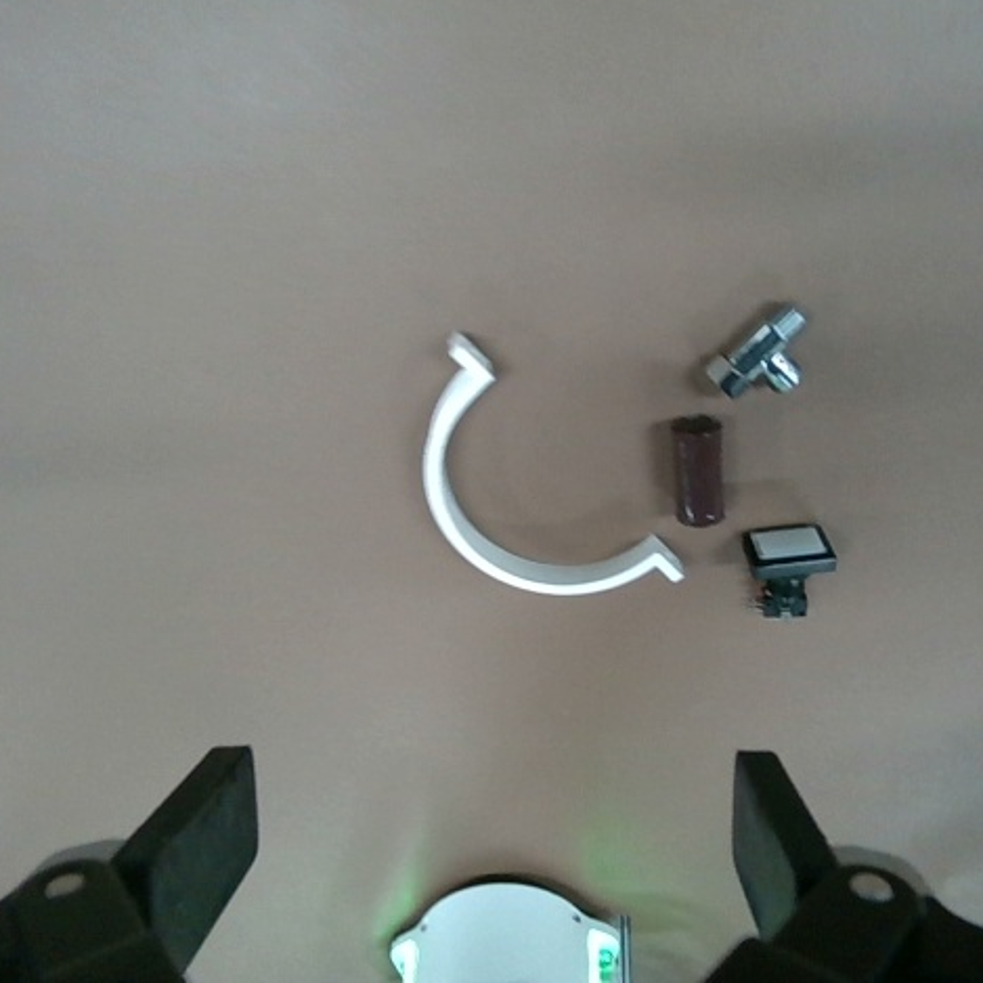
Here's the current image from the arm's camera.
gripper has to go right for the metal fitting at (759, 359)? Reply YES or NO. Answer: YES.
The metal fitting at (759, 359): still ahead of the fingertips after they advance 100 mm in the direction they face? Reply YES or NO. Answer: YES.
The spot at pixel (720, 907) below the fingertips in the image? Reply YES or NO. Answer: YES.
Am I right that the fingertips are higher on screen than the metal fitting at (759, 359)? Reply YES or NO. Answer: NO.
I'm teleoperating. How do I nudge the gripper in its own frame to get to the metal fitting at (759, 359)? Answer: Right 128 mm, then up 108 mm, then forward 294 mm.
